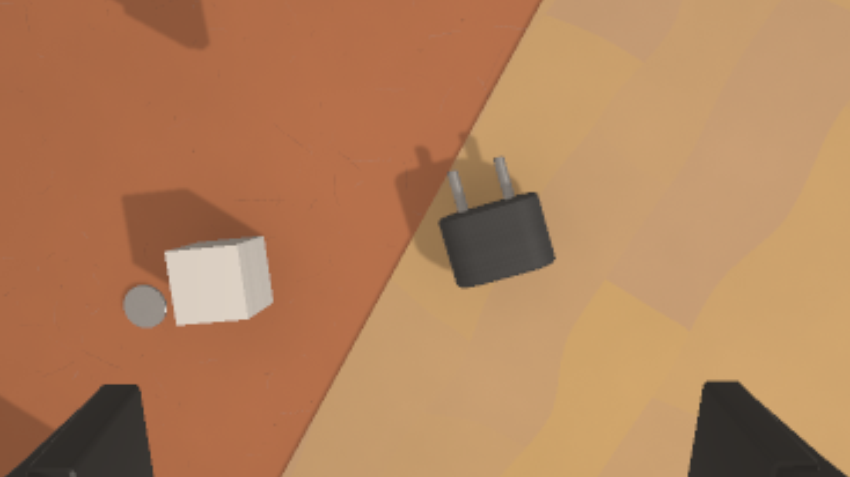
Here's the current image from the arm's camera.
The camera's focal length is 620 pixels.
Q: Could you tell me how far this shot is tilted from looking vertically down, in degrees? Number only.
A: 9
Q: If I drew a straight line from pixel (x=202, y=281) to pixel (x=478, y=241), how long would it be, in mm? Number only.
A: 110
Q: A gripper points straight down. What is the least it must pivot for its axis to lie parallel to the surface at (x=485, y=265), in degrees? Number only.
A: 89
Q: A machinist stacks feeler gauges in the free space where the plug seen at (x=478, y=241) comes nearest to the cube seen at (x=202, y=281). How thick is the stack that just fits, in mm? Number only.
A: 78
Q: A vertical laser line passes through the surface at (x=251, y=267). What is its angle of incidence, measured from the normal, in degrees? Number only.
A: 89
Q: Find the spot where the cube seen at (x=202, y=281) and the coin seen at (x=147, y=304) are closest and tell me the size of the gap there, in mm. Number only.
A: 19
